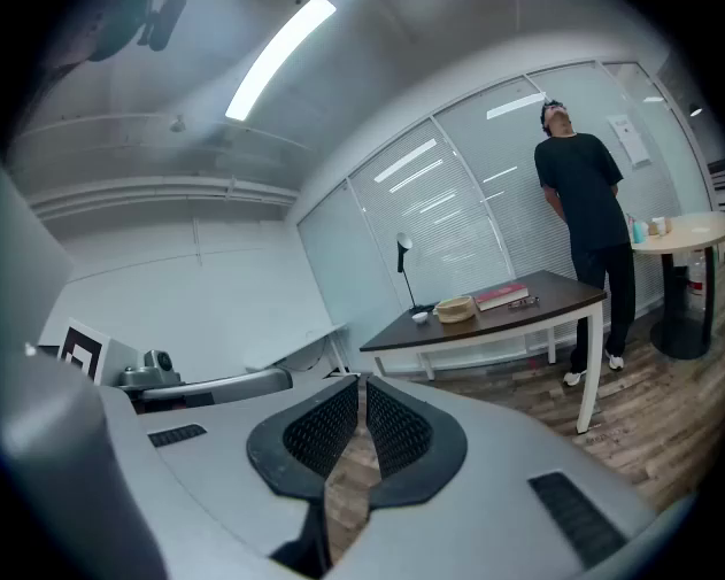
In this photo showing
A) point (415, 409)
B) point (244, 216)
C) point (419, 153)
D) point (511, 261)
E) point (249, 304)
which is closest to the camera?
point (415, 409)

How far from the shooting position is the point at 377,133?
4.956ft

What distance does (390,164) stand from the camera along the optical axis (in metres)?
1.53

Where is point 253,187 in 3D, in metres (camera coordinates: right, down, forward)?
(-1.363, -1.283, 1.778)

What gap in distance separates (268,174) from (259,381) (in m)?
3.06

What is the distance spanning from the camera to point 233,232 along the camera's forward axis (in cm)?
190.1

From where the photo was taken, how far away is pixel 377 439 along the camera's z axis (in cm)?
8.8

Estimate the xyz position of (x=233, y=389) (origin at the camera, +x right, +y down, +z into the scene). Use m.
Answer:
(-0.083, 0.065, 0.088)

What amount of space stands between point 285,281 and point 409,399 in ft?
7.75

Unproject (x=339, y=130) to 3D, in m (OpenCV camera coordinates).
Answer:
(-0.287, -2.013, 1.722)

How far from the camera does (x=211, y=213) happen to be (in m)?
1.74

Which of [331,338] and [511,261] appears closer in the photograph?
[511,261]

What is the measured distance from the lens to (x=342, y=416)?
0.287ft

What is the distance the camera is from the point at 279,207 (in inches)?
98.27

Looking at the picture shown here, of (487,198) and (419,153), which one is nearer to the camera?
(487,198)

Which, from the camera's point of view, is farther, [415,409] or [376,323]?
[376,323]

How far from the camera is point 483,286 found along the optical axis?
4.254 feet

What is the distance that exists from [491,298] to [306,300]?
2096 millimetres

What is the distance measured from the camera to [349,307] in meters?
2.20

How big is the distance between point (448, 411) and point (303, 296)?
2.39 m

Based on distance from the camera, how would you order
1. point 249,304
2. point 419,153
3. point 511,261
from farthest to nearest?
point 249,304 → point 419,153 → point 511,261

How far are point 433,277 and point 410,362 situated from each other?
0.97m

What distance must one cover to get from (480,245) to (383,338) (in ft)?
3.61
